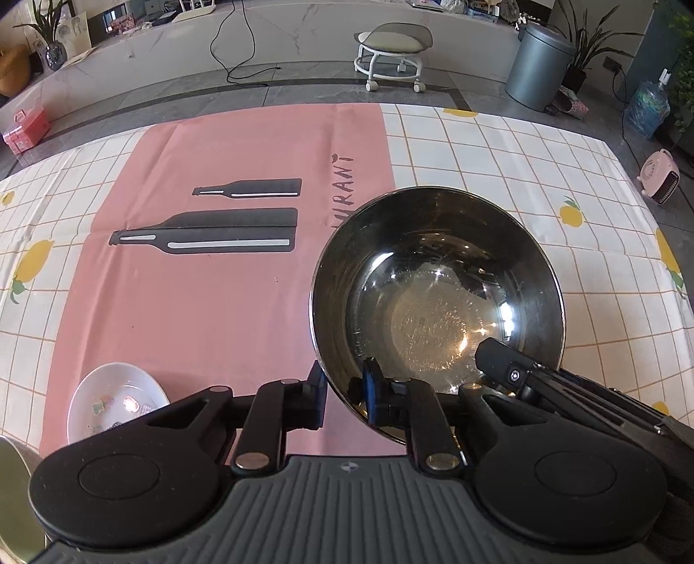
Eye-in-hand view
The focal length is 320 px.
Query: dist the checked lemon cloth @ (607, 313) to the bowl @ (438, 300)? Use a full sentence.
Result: The vector from the checked lemon cloth @ (607, 313) to the bowl @ (438, 300) has a length of 19.7 cm.
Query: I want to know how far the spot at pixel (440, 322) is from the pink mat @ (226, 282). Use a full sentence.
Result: The spot at pixel (440, 322) and the pink mat @ (226, 282) sit about 15.3 cm from each other.
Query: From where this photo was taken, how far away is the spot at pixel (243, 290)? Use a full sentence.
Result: From the viewpoint of this photo, the spot at pixel (243, 290) is 22.6 cm away.
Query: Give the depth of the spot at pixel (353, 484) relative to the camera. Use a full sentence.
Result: Looking through the camera, the spot at pixel (353, 484) is about 5.5 cm away.
